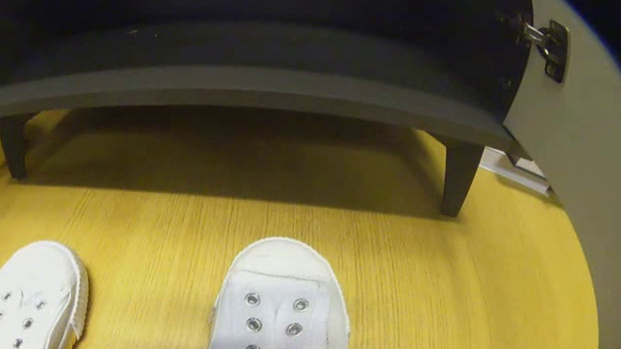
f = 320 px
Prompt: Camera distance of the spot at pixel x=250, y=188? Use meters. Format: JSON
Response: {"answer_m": 0.274}

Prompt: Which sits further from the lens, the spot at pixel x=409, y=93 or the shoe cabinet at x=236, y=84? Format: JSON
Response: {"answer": "spot at pixel x=409, y=93"}

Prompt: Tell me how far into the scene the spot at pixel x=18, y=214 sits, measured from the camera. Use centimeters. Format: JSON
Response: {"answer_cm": 19.4}

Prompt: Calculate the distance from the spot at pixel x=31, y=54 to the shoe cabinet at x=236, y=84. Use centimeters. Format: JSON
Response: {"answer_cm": 27.8}

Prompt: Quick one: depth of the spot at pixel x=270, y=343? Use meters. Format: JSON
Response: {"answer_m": 0.140}

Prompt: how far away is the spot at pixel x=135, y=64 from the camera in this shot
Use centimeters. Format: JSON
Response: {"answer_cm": 21.1}

